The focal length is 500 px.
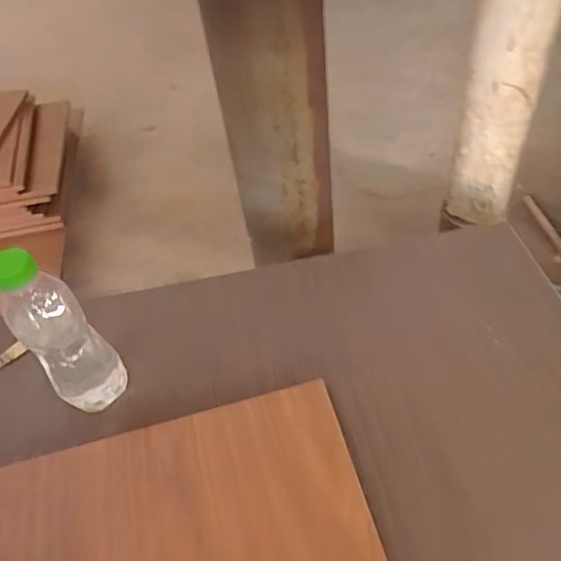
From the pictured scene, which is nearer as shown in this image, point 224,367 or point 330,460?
point 330,460

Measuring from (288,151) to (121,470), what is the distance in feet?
1.59

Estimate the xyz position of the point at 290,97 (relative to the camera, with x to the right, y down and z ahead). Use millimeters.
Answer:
(14, -246, 687)

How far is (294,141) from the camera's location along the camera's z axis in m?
0.75

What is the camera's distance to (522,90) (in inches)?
28.80

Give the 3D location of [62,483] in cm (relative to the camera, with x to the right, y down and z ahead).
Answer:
(-22.6, 21.1, 52.6)

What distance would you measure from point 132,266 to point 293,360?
106.4 centimetres

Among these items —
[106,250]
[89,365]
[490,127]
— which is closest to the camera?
[89,365]

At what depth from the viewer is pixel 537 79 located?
720 millimetres

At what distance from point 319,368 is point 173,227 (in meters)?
1.16

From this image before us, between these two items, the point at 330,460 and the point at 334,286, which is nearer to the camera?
the point at 330,460

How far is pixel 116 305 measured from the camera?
0.70 metres

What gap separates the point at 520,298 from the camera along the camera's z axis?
1.997ft

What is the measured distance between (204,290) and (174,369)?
0.382 ft

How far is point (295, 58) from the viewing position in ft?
2.18

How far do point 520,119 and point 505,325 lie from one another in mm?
349

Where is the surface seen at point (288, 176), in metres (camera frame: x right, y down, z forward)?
(0.013, -0.161, 0.788)

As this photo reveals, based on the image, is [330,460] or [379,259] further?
[379,259]

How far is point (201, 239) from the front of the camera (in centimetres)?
170.4

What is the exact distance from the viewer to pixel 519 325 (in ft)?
1.98

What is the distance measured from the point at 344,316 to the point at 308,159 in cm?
25.5

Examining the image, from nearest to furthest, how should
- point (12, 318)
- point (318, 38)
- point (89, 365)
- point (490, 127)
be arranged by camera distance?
point (12, 318) → point (89, 365) → point (318, 38) → point (490, 127)

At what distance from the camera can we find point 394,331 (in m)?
0.67
